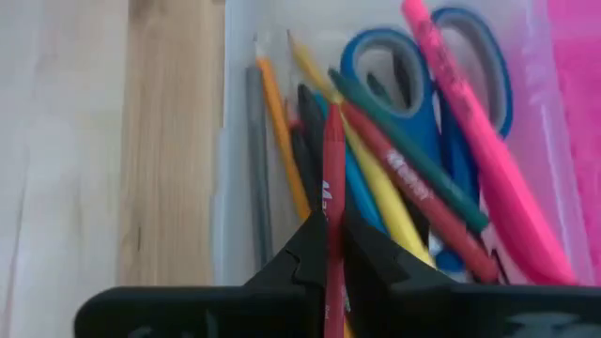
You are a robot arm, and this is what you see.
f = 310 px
- Which lateral direction should the end effector move to get clear of the red pencil at pixel (452, 230)? Format: JSON
- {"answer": "left"}
- In this photo, is the pink marker at pixel (524, 231) on the right or the left side of the gripper? Format: JSON
- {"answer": "right"}
